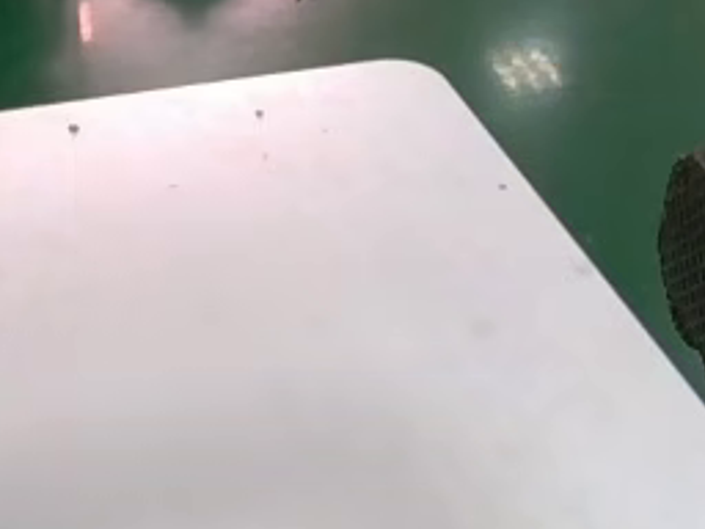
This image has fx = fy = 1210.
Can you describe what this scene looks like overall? A pale tabletop with a rounded corner fills most of the view, with a few small dark marks on its surface. Beyond it is a shiny green floor with bright reflections, and part of a dark, textured object shows at the right edge.
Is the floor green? Yes, the floor is green.
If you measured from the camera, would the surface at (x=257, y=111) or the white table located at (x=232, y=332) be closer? white table located at (x=232, y=332)
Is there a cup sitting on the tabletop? No, there is no cup on the tabletop.
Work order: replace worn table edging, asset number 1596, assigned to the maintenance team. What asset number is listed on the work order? Asset number 1596
